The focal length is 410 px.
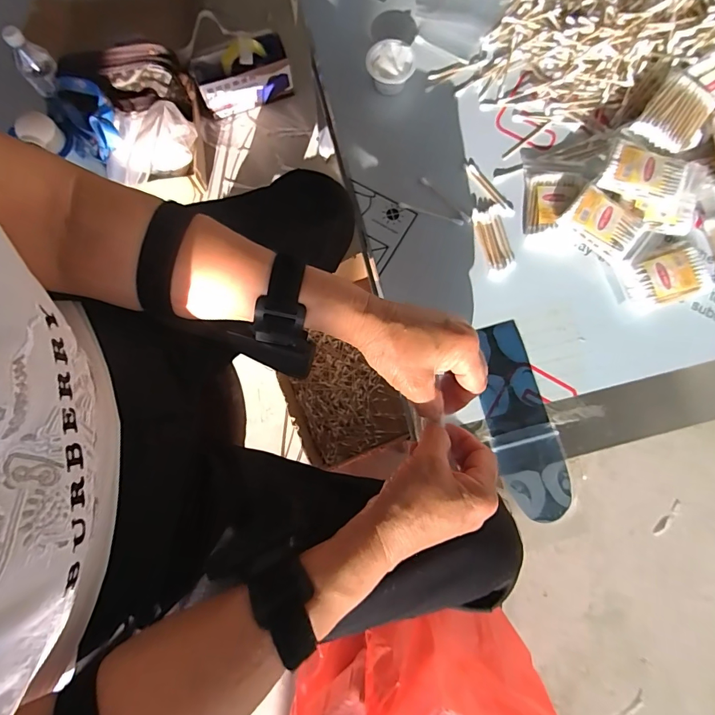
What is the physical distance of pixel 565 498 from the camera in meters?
0.397

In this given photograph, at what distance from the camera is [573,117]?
1.521ft

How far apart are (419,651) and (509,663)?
0.522ft

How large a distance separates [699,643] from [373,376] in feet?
2.591

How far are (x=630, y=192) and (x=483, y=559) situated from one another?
38.2 cm

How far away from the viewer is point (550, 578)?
31.79 inches

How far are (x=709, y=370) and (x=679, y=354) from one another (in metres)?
0.032

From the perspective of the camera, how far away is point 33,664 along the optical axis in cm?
16.2

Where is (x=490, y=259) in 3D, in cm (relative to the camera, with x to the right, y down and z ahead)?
(14.0, -10.4, 43.6)

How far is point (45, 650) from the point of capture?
0.170 m

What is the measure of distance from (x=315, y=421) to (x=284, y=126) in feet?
2.319

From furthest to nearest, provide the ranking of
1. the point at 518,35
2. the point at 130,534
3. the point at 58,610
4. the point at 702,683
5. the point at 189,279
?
the point at 702,683, the point at 518,35, the point at 130,534, the point at 189,279, the point at 58,610

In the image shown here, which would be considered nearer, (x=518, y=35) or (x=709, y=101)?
(x=709, y=101)

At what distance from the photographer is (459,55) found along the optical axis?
1.576ft

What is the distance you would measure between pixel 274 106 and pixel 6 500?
1071 millimetres

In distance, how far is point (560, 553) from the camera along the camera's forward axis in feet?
2.670

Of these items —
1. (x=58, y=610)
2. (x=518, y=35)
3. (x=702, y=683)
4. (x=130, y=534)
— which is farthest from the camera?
(x=702, y=683)

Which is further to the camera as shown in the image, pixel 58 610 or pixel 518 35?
pixel 518 35

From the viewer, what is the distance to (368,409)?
2.776 ft

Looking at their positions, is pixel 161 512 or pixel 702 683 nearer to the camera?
pixel 161 512

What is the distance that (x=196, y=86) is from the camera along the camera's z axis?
889 millimetres

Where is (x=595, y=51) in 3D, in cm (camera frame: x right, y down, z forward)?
(26.6, -34.3, 46.3)

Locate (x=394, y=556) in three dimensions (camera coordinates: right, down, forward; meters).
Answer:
(0.024, 0.128, 0.265)
